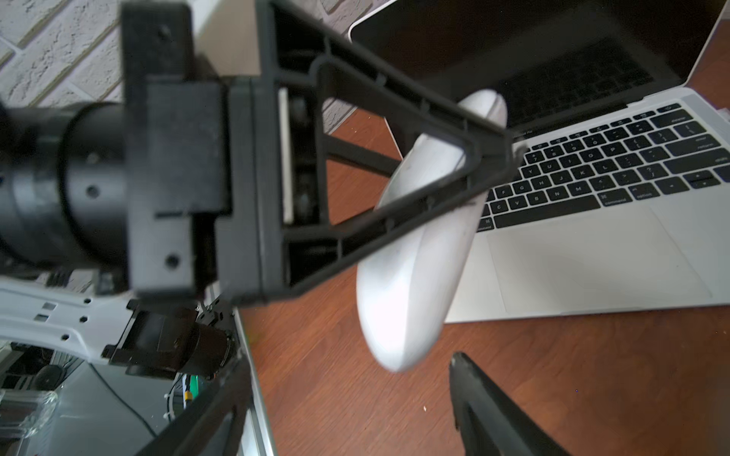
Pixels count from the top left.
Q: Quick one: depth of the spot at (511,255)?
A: 27.7 cm
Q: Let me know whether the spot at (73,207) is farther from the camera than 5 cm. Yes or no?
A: Yes
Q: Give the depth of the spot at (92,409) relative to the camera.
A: 49.0 cm
